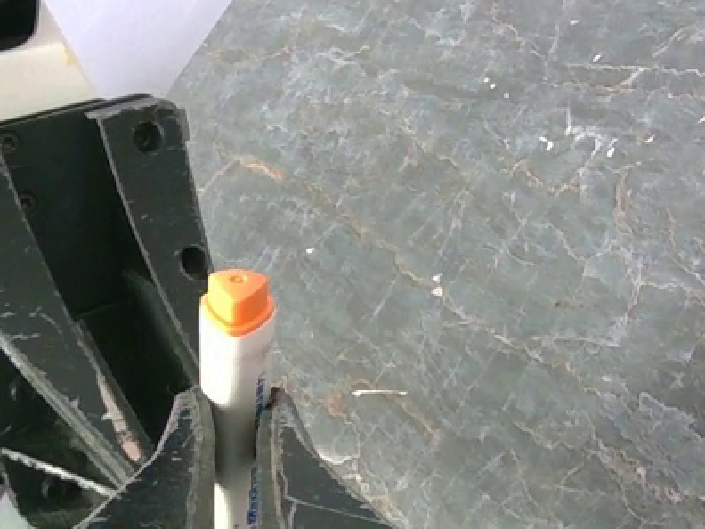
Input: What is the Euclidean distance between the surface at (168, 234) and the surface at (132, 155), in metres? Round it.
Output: Roughly 0.02 m.
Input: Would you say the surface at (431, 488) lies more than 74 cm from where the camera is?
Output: No.
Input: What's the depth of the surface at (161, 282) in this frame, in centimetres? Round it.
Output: Roughly 18 cm.
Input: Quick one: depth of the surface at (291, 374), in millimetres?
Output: Roughly 409 mm.
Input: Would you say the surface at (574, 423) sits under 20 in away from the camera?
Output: Yes.
